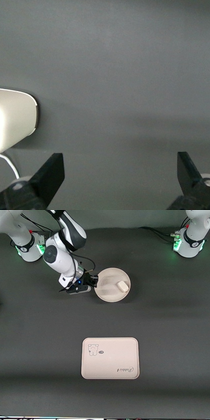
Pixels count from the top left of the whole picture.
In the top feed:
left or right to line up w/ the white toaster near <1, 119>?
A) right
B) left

B

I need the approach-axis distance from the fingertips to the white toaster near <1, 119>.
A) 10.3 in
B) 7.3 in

A

